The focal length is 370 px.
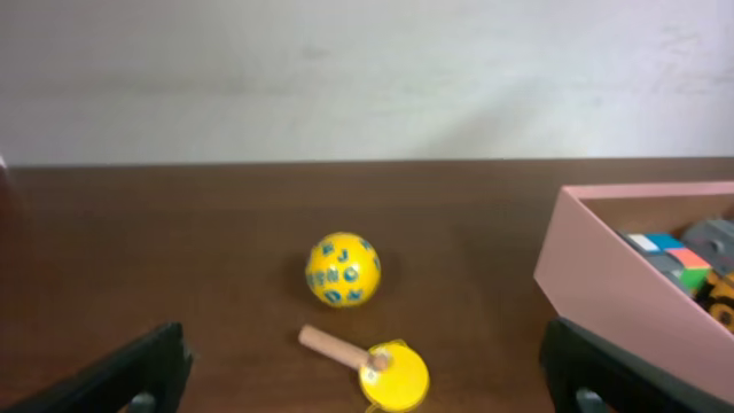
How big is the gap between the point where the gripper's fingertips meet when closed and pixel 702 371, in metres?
0.204

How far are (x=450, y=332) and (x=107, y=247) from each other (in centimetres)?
37.9

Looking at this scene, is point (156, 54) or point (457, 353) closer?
point (457, 353)

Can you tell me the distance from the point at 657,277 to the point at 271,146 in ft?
1.756

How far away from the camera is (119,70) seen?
1.784 feet

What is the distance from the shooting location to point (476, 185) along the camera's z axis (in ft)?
1.823

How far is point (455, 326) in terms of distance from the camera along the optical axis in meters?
0.320

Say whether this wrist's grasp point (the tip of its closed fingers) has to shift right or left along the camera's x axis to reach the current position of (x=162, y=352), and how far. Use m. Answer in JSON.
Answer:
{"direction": "left", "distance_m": 0.046}

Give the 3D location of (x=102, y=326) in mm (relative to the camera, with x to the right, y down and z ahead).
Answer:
(-227, 102, 315)

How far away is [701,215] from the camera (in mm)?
346

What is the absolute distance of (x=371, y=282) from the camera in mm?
318

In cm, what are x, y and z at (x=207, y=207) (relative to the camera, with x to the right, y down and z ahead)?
(-21.3, 0.0, 49.3)

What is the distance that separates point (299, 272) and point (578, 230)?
0.837 feet

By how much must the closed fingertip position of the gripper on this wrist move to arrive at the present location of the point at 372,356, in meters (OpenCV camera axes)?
(0.004, 0.077, 0.180)

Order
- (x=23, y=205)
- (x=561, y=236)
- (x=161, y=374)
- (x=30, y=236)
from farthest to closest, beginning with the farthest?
(x=23, y=205)
(x=30, y=236)
(x=561, y=236)
(x=161, y=374)

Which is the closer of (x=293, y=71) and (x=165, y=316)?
(x=165, y=316)

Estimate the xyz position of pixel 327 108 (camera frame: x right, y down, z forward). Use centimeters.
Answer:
(-6.4, -15.6, 58.8)

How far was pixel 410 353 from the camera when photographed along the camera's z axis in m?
0.281

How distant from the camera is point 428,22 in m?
0.535

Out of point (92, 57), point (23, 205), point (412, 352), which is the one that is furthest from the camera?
point (92, 57)

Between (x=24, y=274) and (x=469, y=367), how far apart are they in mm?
436

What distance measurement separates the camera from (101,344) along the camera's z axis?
0.979 feet

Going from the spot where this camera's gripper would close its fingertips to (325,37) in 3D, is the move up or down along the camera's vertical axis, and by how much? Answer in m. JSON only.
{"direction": "up", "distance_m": 0.280}

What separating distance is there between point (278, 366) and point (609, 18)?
639 mm

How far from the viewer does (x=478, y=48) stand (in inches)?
21.91
